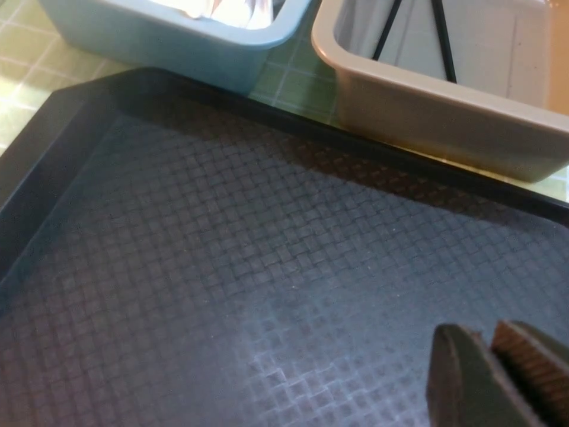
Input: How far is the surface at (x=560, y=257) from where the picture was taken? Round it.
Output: About 15 inches
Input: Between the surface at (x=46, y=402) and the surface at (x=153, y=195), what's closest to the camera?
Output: The surface at (x=46, y=402)
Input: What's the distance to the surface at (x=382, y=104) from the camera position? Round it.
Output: About 15 inches
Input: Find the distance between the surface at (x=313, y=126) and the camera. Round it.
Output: About 16 inches
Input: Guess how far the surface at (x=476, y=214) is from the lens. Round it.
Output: About 16 inches
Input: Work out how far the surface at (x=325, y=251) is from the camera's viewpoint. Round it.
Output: About 15 inches
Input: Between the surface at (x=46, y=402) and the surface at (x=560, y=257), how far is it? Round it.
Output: About 14 inches
